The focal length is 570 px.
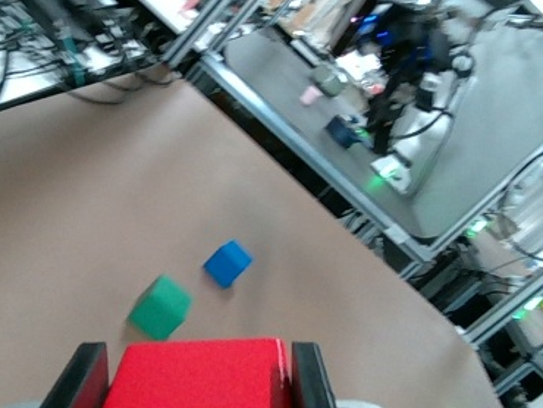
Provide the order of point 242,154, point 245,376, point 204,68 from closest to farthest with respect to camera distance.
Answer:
point 245,376 < point 242,154 < point 204,68

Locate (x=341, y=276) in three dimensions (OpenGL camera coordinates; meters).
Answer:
(0.156, -0.162, -1.322)

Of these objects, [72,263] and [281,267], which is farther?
[281,267]

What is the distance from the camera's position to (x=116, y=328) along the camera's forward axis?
2.082ft

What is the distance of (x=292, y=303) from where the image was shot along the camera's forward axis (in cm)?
102.1

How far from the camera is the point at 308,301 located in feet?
3.55

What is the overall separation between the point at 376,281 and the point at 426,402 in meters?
0.40

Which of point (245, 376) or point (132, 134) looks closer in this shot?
point (245, 376)

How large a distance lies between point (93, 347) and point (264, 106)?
1897 millimetres

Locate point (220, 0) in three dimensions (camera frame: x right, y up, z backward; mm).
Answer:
(-125, 505, -1372)

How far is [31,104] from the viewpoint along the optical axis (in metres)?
0.85

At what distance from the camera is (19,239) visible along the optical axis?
61.9 cm

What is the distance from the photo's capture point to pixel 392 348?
1.22m

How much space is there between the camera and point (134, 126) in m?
1.07

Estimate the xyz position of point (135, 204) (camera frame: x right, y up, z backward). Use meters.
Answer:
(-0.209, -0.001, -0.866)

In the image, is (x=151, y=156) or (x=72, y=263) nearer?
(x=72, y=263)

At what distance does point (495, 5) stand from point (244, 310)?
1.771 feet

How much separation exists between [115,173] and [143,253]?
17.3 cm

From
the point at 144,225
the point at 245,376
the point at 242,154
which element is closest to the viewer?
the point at 245,376

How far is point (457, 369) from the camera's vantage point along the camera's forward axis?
1428 mm

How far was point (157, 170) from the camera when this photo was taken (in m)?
1.01

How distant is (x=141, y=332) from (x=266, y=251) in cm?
46.9

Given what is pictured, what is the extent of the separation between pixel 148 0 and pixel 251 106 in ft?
1.76
